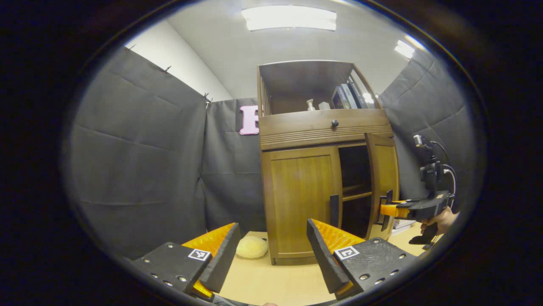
Tell me the distance from the viewpoint to pixel 351,243. In centimetres, please.
6.2
